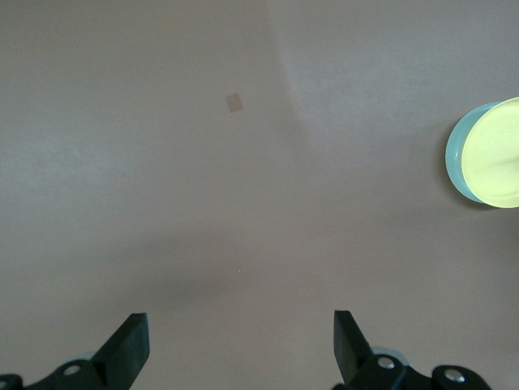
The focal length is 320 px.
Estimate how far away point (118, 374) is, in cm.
12.0
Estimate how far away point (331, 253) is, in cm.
58.6
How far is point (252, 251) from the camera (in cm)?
58.6
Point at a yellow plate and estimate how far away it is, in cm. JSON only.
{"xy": [503, 153], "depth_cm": 54.1}
